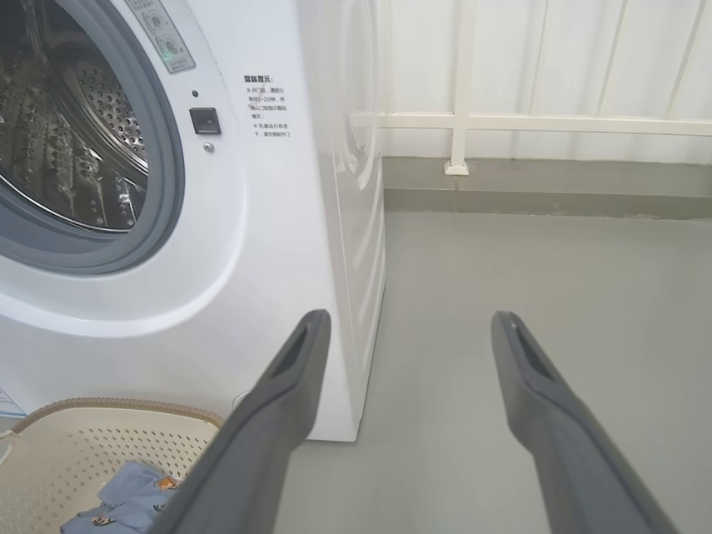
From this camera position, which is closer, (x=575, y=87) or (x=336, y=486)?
(x=336, y=486)

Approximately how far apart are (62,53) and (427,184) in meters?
0.750

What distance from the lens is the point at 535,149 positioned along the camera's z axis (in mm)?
1151

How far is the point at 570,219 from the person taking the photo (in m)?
0.991

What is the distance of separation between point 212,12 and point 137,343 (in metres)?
0.362

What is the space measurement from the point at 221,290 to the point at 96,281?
0.500 feet

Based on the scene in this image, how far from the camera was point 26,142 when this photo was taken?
20.87 inches

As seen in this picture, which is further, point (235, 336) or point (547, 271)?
point (547, 271)

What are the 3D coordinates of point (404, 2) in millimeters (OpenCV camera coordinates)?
(111, -618, 939)

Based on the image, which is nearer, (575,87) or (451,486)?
(451,486)

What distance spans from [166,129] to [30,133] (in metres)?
0.320

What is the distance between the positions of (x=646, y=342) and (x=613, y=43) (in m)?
0.705

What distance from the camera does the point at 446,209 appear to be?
1.061 metres

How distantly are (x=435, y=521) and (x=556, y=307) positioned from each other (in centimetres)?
44.2

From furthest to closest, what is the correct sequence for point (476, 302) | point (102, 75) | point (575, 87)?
point (575, 87) > point (476, 302) > point (102, 75)

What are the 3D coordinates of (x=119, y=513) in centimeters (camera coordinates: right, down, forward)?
(-25.7, 26.9, 47.5)

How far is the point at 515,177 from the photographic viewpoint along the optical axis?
108.6 centimetres

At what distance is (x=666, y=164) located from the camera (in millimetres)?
1069

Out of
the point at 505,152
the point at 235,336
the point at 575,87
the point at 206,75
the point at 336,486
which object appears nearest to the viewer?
the point at 206,75

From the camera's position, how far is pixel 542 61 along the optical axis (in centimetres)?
94.6

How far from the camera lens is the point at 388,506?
1.639 ft

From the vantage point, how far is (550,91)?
99.8 cm

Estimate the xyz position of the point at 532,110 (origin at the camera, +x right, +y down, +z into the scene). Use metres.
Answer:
(0.453, -0.403, 1.018)
